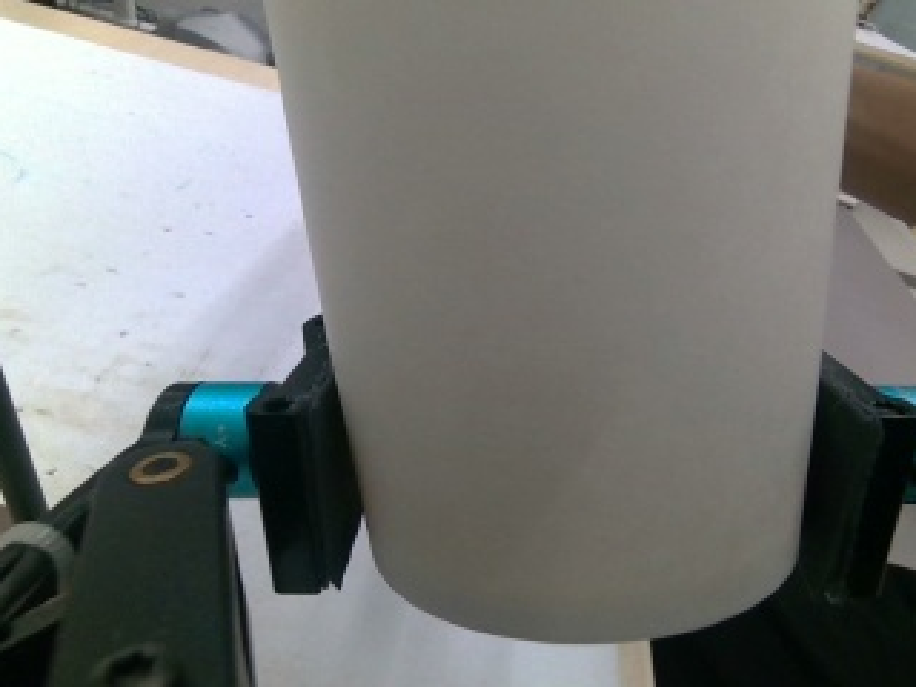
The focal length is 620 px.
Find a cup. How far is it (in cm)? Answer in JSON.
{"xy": [565, 313], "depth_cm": 6.1}
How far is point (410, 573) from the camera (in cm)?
7.8
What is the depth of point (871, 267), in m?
2.152
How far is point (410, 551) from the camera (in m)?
0.076
